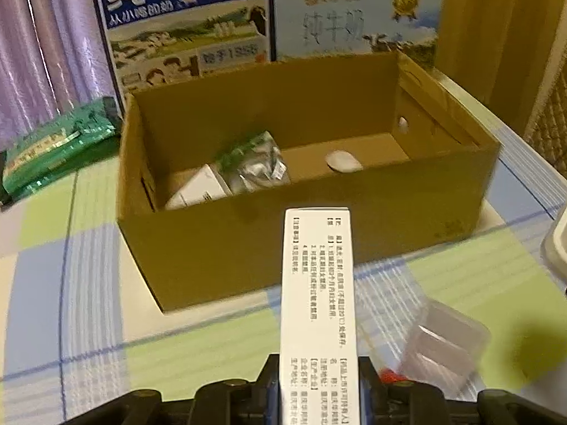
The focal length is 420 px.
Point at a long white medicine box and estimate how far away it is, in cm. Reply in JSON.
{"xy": [319, 320], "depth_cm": 13.4}
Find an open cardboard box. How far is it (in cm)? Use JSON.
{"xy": [223, 247], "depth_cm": 33.2}
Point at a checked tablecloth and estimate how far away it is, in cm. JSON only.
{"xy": [102, 353], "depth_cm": 34.7}
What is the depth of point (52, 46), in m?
1.039
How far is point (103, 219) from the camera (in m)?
0.454
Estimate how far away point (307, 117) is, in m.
0.502
